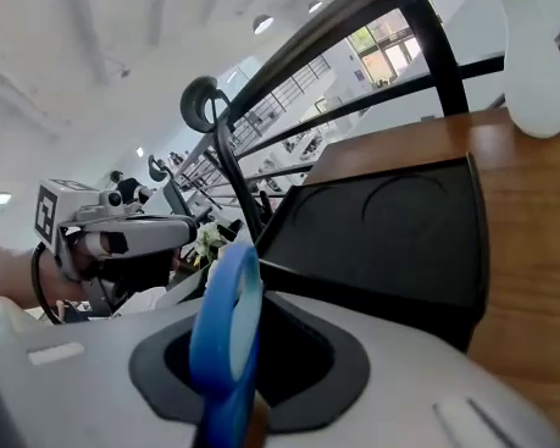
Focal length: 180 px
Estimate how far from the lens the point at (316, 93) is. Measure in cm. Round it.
Maybe 555cm.

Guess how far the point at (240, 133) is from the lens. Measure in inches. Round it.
216in.

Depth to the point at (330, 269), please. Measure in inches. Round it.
About 7in from the camera.

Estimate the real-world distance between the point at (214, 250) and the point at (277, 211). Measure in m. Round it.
roughly 0.85m

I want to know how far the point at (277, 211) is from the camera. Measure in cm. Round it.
Close to 28cm.

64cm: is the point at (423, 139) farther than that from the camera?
No.

